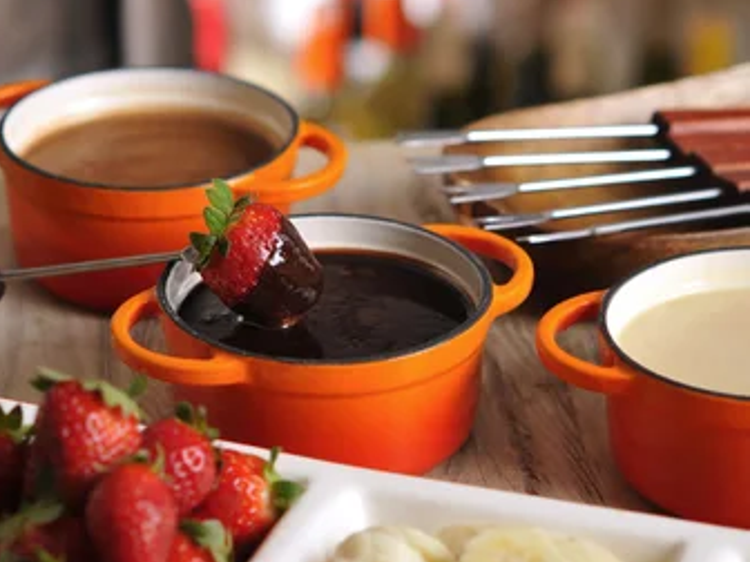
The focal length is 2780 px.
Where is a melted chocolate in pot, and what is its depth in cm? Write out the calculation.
Pixel: (344, 313)
Endpoints: (184, 322), (465, 297)
Apparent size = sqrt((465 - 184)^2 + (322 - 297)^2) = 282 px
Physical size: about 11.3 cm
Depth = focal length * physical size / apparent size = 2780 * 11.3 / 282 = 111.4 cm
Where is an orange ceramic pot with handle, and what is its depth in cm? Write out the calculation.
Pixel: (344, 393)
Endpoints: (130, 366), (523, 299)
Apparent size = sqrt((523 - 130)^2 + (366 - 299)^2) = 399 px
Physical size: about 15.4 cm
Depth = focal length * physical size / apparent size = 2780 * 15.4 / 399 = 107.3 cm
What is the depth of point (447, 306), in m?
1.119
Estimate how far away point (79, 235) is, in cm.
121.8
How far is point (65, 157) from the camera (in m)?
1.260
